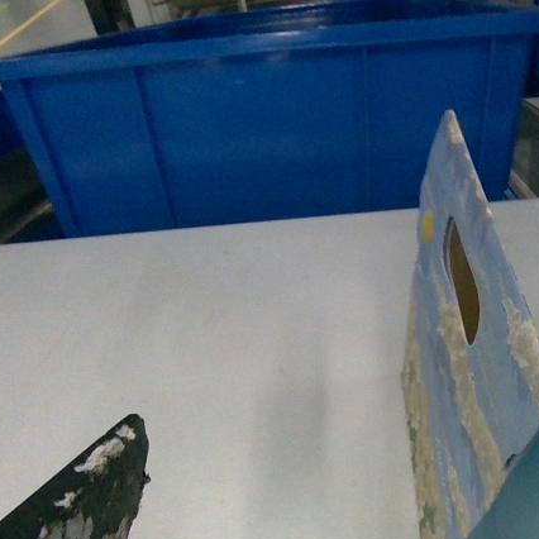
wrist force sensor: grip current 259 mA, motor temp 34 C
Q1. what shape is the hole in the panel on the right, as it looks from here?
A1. a narrow pointed oval

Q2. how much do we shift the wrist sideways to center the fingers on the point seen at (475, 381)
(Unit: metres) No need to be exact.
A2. Right by 0.04 meters.

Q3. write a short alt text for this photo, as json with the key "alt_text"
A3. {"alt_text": "a white surface with a worn, painted light blue panel standing on the right, a dark chipped tip at the lower left and a big blue bin behind"}

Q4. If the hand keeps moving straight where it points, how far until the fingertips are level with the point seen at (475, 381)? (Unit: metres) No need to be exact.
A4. 0.04 meters.

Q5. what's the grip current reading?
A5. 259 mA

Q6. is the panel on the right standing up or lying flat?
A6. standing up

